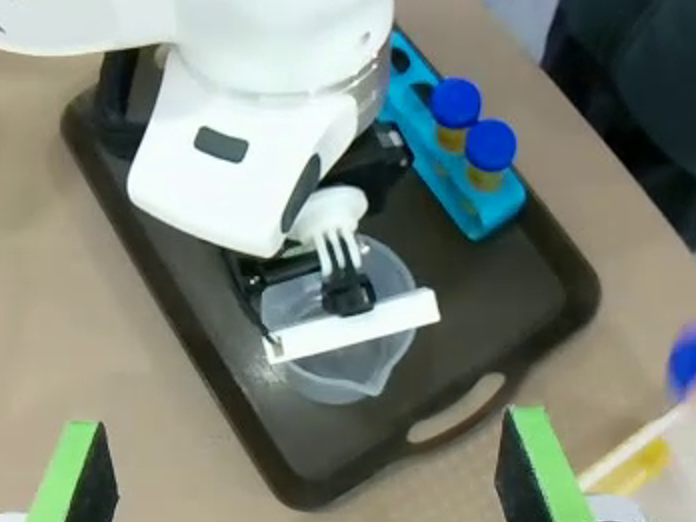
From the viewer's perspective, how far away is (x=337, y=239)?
1.017 feet

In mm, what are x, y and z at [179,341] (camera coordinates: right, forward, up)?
(-124, 523, -59)

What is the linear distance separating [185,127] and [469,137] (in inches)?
9.73

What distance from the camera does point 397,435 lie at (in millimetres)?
527

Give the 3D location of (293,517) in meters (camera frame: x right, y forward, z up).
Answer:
(-0.039, 0.518, -0.191)

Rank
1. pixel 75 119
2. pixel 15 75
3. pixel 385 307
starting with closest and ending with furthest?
1. pixel 385 307
2. pixel 75 119
3. pixel 15 75

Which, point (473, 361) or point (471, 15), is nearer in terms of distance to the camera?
point (473, 361)

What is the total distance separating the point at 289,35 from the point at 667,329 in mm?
440

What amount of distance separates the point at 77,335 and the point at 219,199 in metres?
0.345

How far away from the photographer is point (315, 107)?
10.57 inches

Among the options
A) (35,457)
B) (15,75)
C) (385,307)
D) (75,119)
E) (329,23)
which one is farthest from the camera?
(15,75)

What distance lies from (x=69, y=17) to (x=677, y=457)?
0.491 m

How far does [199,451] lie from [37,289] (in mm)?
192

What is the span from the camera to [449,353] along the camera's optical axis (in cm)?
54.2

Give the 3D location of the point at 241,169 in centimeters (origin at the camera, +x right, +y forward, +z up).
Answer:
(-4.0, 26.7, 3.4)

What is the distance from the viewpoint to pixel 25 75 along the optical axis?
0.619 meters

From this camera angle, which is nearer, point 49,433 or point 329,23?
point 329,23

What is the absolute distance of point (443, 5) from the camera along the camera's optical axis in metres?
0.625

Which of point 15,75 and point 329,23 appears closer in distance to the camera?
point 329,23

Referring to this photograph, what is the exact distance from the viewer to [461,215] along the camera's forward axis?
0.551 m

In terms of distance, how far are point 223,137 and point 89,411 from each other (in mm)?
356

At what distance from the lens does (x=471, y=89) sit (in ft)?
1.543

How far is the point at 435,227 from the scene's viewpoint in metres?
0.567
